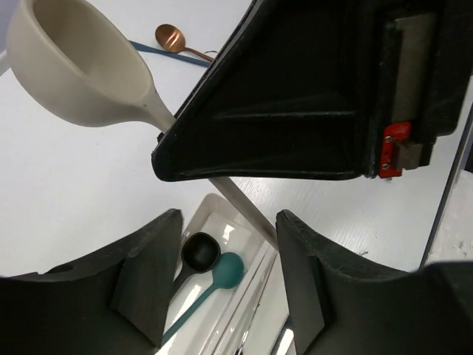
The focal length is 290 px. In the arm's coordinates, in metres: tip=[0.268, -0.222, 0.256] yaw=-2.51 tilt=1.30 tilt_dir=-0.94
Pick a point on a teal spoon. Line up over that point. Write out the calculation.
Teal spoon: pixel (229, 269)
Where the gripper would land: (234, 267)
Error right in the picture ≈ -0.006 m
Error up in the picture ≈ -0.002 m
Picture right, in the arm's axes = (cos(yaw), sin(yaw)) = (cos(-2.51), sin(-2.51)) = (-0.807, -0.590)
Picture up, in the arm's axes = (-sin(yaw), cos(yaw)) = (0.590, -0.807)
Move = error right × picture right + error up × picture up = -0.006 × (-0.807, -0.590) + (-0.002) × (0.590, -0.807) = (0.004, 0.005) m
New position = tip + move = (0.268, -0.222) + (0.004, 0.005) = (0.272, -0.217) m
Length of the move = √(0.004² + 0.005²) = 0.006 m
Lined up already (within 0.02 m)? 0.006 < 0.02, so yes
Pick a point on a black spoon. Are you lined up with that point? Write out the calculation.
Black spoon: pixel (201, 251)
Where the gripper would land: (234, 267)
Error right in the picture ≈ -0.040 m
Error up in the picture ≈ 0.018 m
Picture right, in the arm's axes = (cos(yaw), sin(yaw)) = (cos(-2.51), sin(-2.51)) = (-0.807, -0.590)
Picture up, in the arm's axes = (-sin(yaw), cos(yaw)) = (0.590, -0.807)
Move = error right × picture right + error up × picture up = -0.040 × (-0.807, -0.590) + 0.018 × (0.590, -0.807) = (0.043, 0.009) m
New position = tip + move = (0.268, -0.222) + (0.043, 0.009) = (0.311, -0.213) m
Length of the move = √(0.043² + 0.009²) = 0.044 m
Lined up (within 0.02 m)? 0.044 ≥ 0.02, so no
